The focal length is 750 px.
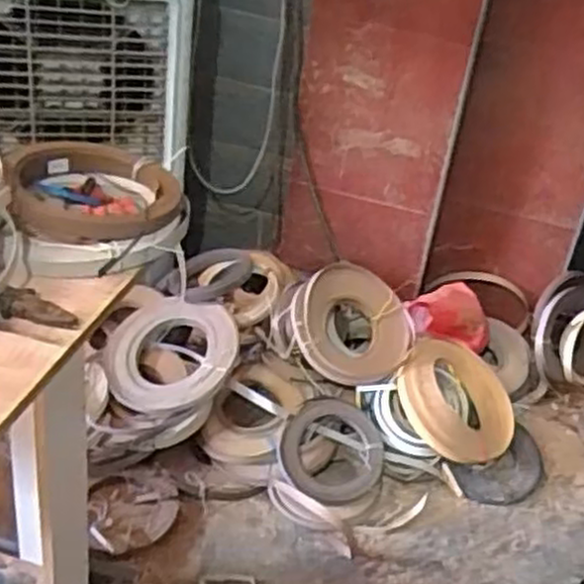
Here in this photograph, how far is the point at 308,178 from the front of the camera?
2.053 m

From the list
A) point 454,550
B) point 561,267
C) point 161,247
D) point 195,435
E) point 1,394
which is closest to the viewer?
point 1,394

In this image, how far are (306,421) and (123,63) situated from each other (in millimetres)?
951

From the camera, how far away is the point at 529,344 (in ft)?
6.664

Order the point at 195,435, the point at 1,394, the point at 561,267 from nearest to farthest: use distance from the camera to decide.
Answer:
the point at 1,394 < the point at 195,435 < the point at 561,267

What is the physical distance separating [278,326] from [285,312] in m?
0.038

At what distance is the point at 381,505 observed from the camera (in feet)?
5.395

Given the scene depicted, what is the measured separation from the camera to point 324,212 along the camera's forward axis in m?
2.022

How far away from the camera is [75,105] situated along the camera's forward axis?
1.885 metres

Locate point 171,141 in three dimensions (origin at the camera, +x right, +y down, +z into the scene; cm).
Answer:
(-30.1, -38.9, 194.7)

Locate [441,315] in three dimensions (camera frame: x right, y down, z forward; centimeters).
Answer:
(37.9, 5.7, 185.2)

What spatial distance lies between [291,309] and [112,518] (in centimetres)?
58.0

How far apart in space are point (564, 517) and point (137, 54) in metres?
1.466

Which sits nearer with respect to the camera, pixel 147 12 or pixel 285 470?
pixel 285 470

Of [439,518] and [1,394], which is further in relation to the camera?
[439,518]

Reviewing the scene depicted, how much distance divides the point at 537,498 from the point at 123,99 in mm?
1362

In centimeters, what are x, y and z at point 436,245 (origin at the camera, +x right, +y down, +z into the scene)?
(41.1, -13.1, 208.2)

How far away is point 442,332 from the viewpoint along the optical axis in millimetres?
1852

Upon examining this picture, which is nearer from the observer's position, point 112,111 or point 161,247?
point 161,247

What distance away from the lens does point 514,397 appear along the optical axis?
1.927m

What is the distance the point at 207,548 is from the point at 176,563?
0.068 metres

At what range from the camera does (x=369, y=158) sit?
6.269 feet

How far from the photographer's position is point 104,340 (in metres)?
1.922
